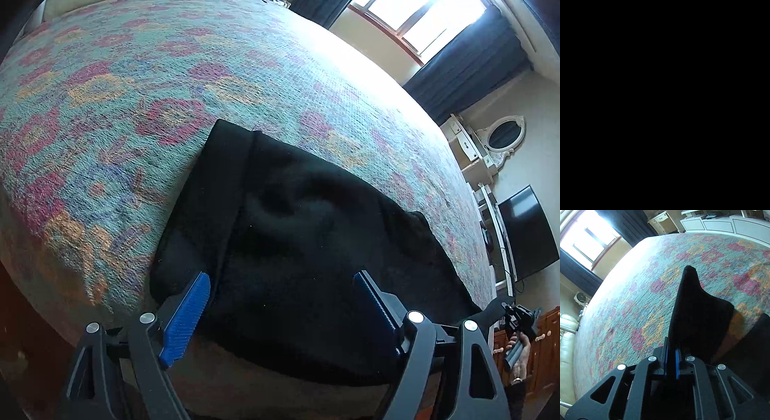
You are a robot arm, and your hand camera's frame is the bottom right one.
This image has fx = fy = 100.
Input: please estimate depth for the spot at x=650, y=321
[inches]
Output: 10.4
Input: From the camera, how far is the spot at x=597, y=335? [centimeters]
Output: 47.8
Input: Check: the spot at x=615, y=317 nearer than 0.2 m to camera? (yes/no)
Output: No
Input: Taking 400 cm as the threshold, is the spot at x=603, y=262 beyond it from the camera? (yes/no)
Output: No
